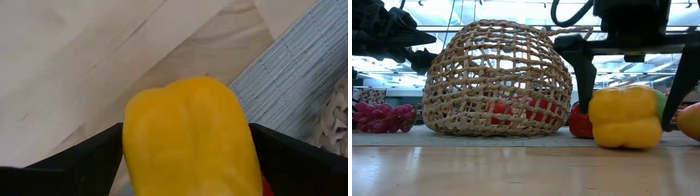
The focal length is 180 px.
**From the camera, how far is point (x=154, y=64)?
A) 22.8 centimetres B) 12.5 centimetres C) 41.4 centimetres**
B) 12.5 centimetres

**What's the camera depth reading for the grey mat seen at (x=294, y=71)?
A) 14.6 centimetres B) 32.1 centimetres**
A) 14.6 centimetres

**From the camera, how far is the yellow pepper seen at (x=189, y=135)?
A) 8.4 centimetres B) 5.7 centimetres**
A) 8.4 centimetres

